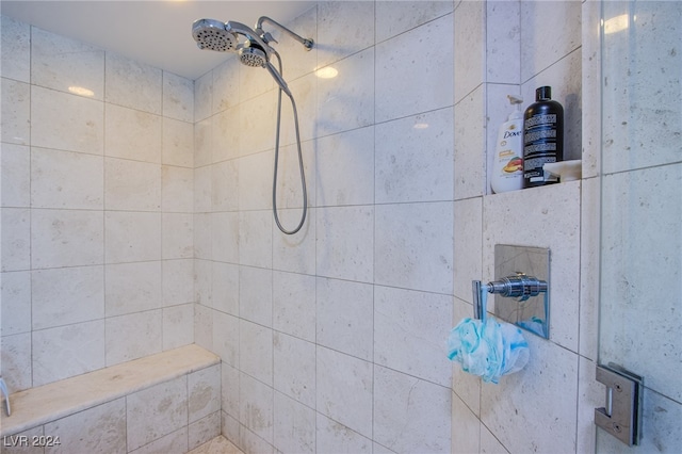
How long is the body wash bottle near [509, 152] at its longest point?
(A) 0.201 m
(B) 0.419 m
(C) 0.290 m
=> A
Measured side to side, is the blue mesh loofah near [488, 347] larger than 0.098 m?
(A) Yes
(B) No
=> A
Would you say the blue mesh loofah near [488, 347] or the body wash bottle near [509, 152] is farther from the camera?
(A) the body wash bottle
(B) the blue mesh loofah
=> A
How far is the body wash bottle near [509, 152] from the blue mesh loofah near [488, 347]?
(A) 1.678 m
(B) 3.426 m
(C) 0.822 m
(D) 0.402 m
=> D
